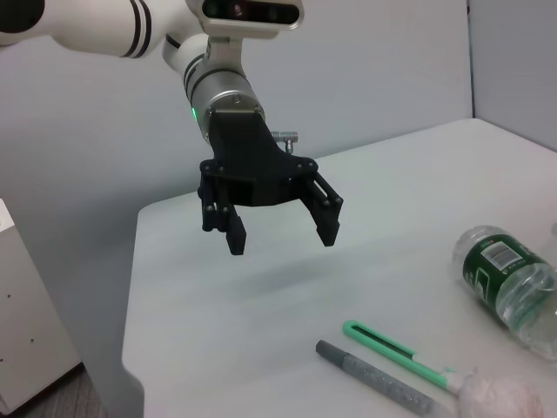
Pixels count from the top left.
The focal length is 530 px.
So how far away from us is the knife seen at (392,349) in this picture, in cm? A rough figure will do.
About 44 centimeters.
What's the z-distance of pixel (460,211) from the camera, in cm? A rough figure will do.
64 centimeters from the camera.
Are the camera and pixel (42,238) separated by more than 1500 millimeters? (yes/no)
no
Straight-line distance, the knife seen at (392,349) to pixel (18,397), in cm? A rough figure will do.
Roughly 135 centimeters in a straight line.
